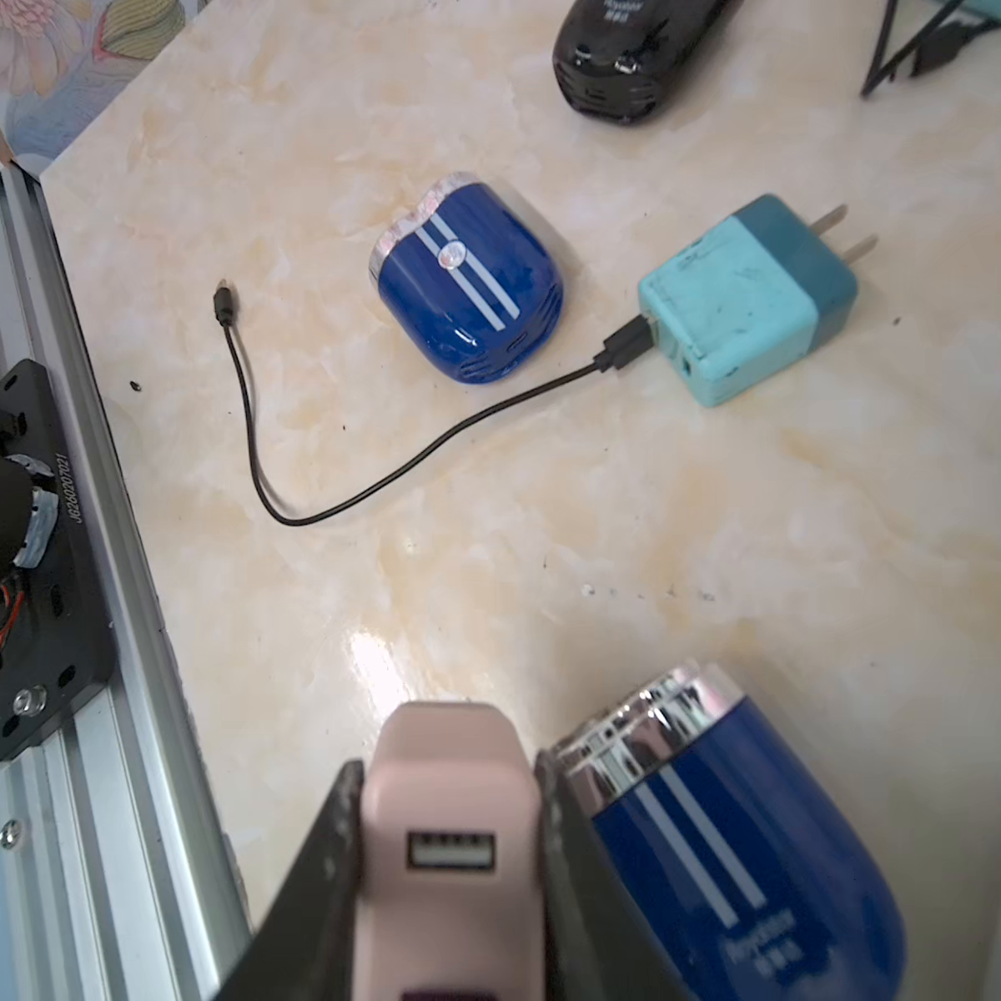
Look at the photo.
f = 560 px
Q1. What's the actual width across the blue white-striped electric shaver near <464, 273> (centimeters)? A rough figure will do.
A1. A grasp on the blue white-striped electric shaver near <464, 273> requires a jaw opening of about 7 cm.

Q2. How far is it from the teal charger near <753, 297> over to the blue white-striped electric shaver near <464, 273> (centimeters)? A rough figure will do.
A2. The Euclidean distance from the teal charger near <753, 297> to the blue white-striped electric shaver near <464, 273> measures 9 cm.

Q3. closer one? the teal charger near <753, 297> / the blue white-striped electric shaver near <464, 273>
A3. Of the teal charger near <753, 297> and the blue white-striped electric shaver near <464, 273>, nearest the camera position is the teal charger.

